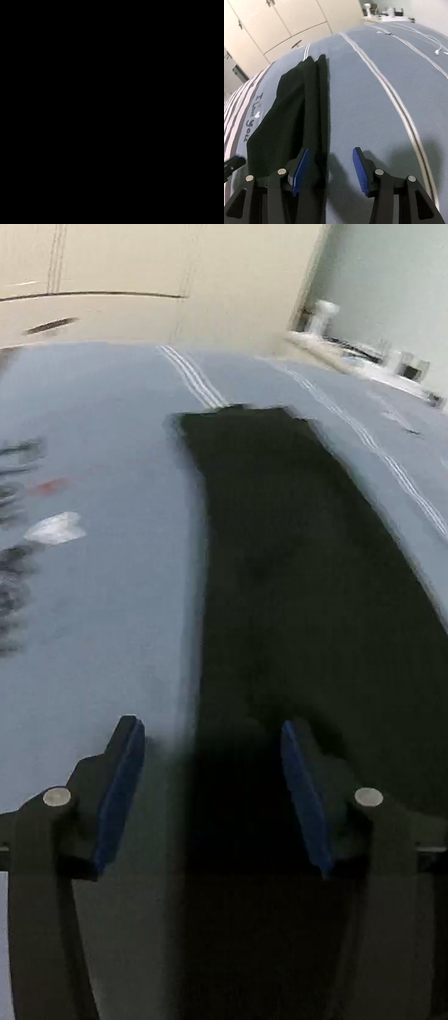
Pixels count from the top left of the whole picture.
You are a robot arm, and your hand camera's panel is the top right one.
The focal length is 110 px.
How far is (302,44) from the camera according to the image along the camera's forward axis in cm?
96.9

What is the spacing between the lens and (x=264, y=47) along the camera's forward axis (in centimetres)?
85.6

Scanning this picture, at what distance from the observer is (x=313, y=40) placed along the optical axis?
0.969m

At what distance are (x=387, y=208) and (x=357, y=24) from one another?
1298 millimetres

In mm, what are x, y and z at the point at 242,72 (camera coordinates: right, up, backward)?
(-1083, 492, -948)

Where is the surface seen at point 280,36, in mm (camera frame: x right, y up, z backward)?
(-526, 747, -841)

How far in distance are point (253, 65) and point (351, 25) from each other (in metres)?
1.121

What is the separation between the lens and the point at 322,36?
94.9 centimetres

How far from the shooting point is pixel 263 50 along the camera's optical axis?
0.882 metres

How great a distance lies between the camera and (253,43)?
0.776 m

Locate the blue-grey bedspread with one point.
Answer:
(376, 103)

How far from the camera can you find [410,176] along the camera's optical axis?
62mm

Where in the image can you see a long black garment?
[297,110]

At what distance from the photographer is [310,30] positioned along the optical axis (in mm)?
878
